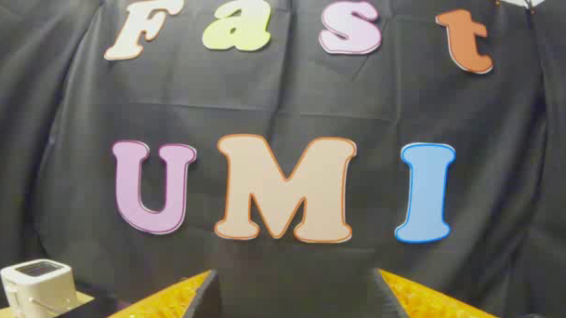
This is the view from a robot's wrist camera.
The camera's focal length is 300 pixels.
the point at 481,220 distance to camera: 69cm
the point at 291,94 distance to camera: 81cm
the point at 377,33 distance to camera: 82cm
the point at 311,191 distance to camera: 76cm
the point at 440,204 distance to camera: 72cm
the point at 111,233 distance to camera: 84cm
